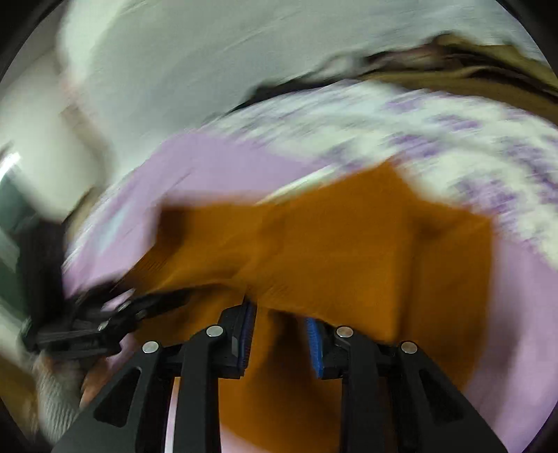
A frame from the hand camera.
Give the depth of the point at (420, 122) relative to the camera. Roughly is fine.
About 0.17 m from the camera.
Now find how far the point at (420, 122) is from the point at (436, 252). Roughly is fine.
Roughly 0.15 m in a straight line.
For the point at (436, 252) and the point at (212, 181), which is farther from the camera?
The point at (212, 181), it's more distant.
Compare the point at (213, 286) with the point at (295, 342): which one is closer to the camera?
The point at (295, 342) is closer to the camera.
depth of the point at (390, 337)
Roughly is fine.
0.09 m.
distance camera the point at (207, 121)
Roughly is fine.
It's 0.57 m away.
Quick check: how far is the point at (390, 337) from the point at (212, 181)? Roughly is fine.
Approximately 0.31 m.
